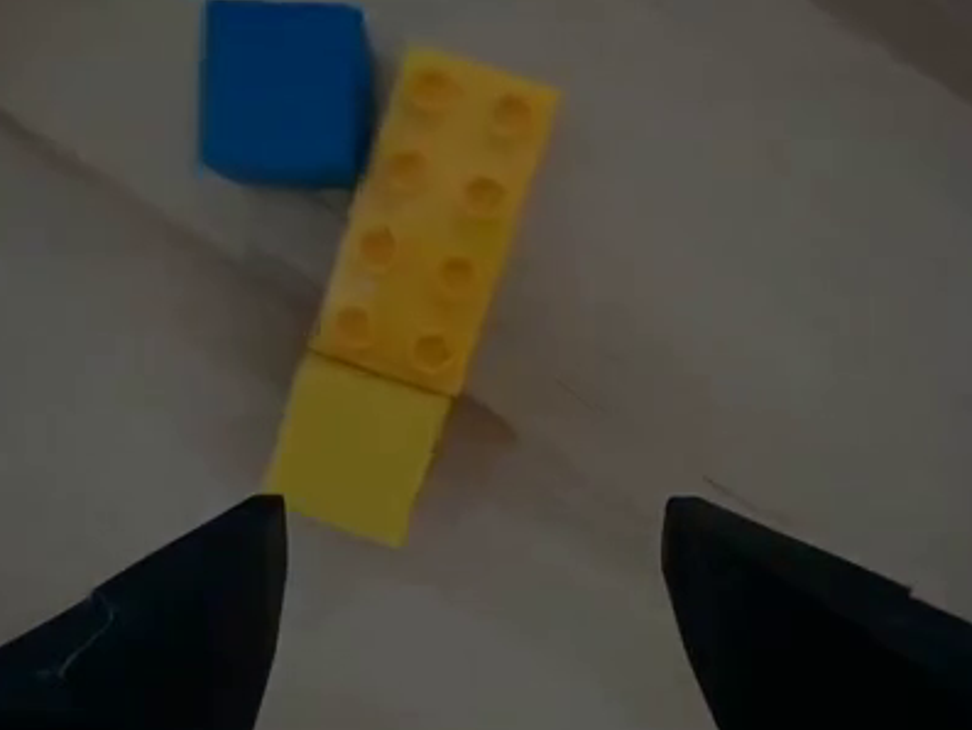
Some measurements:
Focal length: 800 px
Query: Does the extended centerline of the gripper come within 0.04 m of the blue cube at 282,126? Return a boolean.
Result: False
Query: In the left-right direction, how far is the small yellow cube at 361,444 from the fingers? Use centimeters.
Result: Left by 1.9 cm.
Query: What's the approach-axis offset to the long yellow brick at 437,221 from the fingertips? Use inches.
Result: 2.5 in.
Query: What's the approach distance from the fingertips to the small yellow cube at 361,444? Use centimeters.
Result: 4.6 cm.
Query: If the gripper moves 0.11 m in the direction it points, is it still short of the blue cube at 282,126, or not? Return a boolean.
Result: False
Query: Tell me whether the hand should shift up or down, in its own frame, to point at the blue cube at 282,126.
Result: Up.
